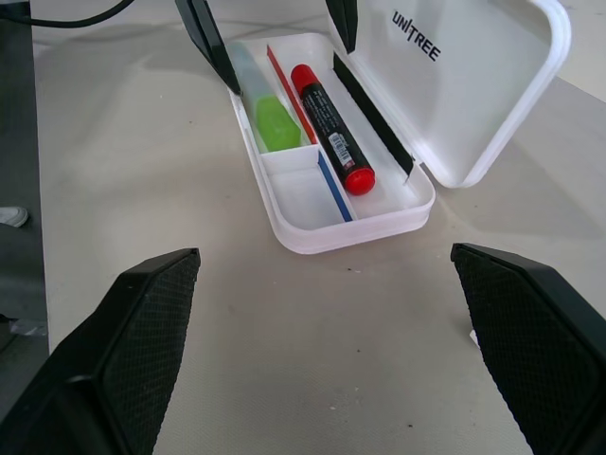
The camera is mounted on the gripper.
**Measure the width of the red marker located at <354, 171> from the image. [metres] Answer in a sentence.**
To fit around the red marker located at <354, 171>, the fingers should spread 0.019 metres.

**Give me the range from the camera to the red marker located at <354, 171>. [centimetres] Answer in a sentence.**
Relative to the camera, the red marker located at <354, 171> sits at a depth of 21.7 centimetres.

